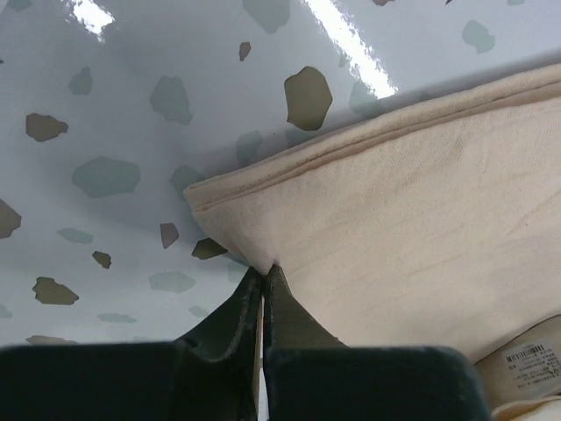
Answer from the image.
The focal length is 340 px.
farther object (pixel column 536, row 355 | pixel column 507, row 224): pixel column 536, row 355
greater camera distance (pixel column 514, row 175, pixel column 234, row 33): pixel column 514, row 175
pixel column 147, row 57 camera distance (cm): 9.0
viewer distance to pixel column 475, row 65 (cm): 11.1
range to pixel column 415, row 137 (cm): 11.9
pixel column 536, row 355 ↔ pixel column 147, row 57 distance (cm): 32.5
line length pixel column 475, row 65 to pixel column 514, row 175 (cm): 5.9
